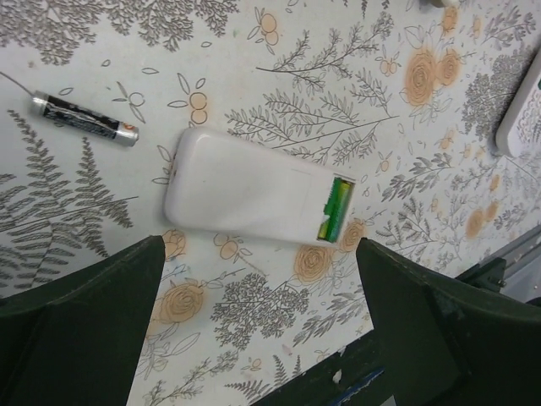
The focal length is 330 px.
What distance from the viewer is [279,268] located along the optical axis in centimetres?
23.9

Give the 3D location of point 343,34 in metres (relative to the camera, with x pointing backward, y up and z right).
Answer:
(-0.216, 0.113, 0.052)

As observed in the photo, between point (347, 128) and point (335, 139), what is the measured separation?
1.4 cm

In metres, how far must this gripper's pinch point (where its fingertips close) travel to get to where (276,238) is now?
0.057

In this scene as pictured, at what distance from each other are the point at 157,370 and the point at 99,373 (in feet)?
0.416

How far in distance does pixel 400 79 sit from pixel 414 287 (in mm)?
214

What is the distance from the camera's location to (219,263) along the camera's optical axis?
20.9 centimetres

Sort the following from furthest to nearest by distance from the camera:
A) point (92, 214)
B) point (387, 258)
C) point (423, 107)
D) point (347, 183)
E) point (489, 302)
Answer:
point (423, 107), point (347, 183), point (92, 214), point (387, 258), point (489, 302)

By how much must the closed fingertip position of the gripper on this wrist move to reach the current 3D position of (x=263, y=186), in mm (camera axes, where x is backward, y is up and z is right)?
(-40, 29, 1)

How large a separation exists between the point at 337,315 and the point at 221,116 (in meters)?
0.202

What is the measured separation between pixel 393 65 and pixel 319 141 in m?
0.089

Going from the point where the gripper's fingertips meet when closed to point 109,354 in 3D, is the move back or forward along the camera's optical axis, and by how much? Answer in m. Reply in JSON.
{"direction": "back", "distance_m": 0.051}

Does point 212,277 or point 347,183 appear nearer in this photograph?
point 212,277

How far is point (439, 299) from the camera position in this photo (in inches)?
3.20

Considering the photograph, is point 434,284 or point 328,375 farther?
point 328,375

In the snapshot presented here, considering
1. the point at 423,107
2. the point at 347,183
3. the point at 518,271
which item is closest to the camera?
the point at 347,183

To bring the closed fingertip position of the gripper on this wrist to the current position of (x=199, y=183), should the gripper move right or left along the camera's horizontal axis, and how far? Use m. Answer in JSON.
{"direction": "left", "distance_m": 0.031}

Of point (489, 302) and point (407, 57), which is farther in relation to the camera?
point (407, 57)

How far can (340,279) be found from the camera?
0.281 meters

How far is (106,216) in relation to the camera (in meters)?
0.164

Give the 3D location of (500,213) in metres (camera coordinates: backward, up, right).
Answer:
(-0.435, -0.010, 0.315)

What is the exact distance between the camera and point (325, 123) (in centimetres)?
22.7

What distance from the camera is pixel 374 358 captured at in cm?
35.3

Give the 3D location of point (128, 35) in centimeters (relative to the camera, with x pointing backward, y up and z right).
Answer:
(-14.9, 7.8, -6.2)

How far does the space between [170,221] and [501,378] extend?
157 millimetres

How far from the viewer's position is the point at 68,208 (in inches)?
6.06

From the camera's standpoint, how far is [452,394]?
0.254ft
